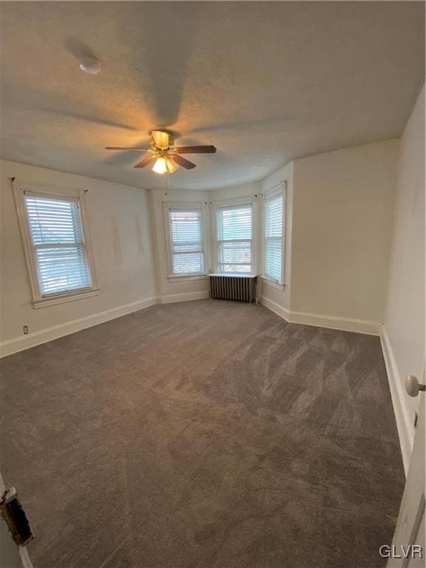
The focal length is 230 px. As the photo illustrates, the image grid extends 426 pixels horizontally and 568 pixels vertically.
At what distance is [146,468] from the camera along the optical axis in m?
1.49

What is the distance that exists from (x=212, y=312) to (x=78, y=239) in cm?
265

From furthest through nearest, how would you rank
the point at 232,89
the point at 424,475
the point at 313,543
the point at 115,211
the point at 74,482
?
the point at 115,211 → the point at 232,89 → the point at 74,482 → the point at 313,543 → the point at 424,475

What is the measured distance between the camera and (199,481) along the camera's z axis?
1.39m

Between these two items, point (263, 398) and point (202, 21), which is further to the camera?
point (263, 398)

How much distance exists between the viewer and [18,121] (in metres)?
2.08

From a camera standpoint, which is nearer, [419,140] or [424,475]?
[424,475]

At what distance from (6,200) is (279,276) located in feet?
13.7

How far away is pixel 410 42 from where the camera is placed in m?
1.35

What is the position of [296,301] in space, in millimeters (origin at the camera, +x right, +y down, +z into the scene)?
(1352, 280, 3740)

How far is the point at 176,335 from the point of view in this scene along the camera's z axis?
354 centimetres

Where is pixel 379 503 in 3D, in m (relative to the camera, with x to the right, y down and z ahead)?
(0.89, 1.17, 1.24)

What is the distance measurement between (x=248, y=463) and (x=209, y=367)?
1159 millimetres

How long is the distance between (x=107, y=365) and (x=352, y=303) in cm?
335

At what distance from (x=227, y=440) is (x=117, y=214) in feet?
13.5

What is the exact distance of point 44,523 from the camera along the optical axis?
1.21 metres

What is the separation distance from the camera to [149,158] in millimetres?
2555

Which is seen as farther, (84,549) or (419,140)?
(419,140)

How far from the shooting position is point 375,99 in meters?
1.91

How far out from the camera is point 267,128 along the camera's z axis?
2357mm

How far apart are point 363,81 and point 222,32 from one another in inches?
44.3

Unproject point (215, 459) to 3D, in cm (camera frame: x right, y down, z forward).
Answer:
(2, 115, 152)

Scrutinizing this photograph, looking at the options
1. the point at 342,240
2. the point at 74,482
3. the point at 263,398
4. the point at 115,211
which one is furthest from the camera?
the point at 115,211
